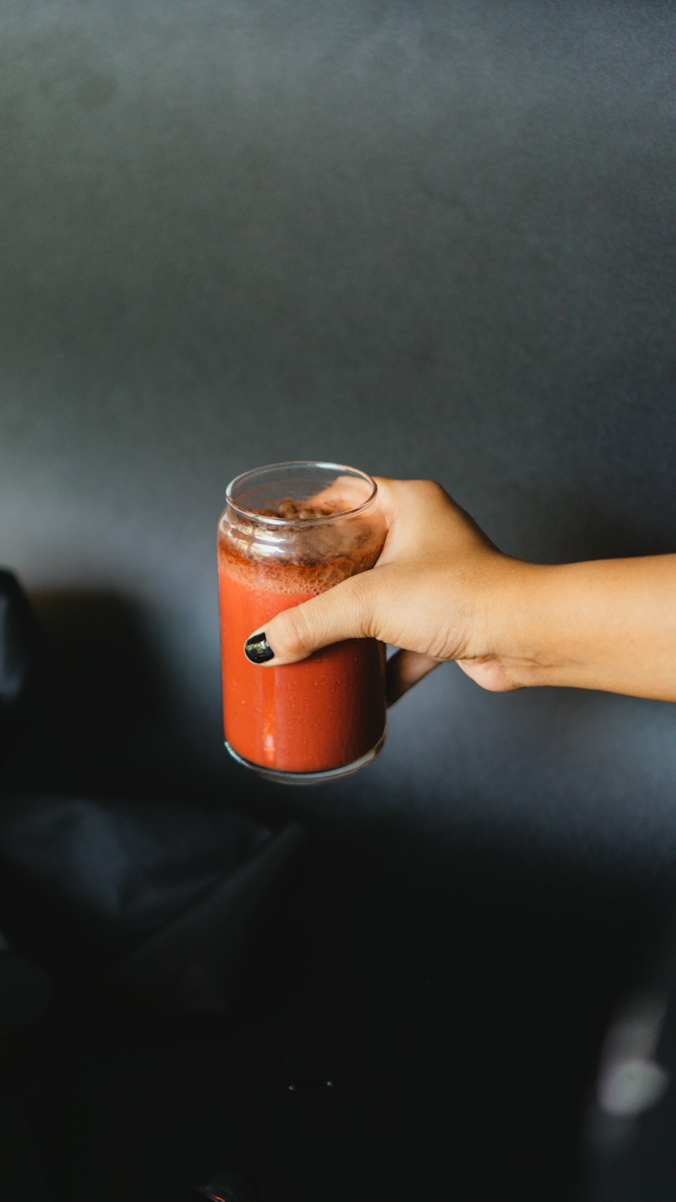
How far is the can-shaped glass at 283,573 from where the picture was taken? [centimeters] Return JSON. Answer: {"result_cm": 62.2}
The spot at pixel 627,178 — depth? [centimeters] Return JSON. Answer: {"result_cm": 90.3}
I need to know: is the spot at pixel 448,929 over 200 cm from the camera? Return JSON. Answer: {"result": false}
the depth at the spot at pixel 667,42? [centimeters] Return JSON. Answer: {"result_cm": 89.7}
In this image, is the spot at pixel 76,857 over 40 cm away from the camera? Return JSON. Answer: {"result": true}
